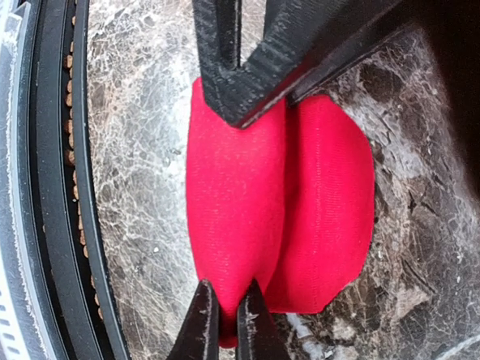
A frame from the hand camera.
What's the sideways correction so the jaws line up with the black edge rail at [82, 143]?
Left 7.0 cm.

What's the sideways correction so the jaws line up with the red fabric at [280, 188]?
Right 1.5 cm.

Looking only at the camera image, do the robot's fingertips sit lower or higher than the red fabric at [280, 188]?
Lower.

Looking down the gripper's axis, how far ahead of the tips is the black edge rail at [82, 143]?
6.3 cm.

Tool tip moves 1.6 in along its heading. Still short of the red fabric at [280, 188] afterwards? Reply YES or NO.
NO.

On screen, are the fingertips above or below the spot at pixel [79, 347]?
Above.

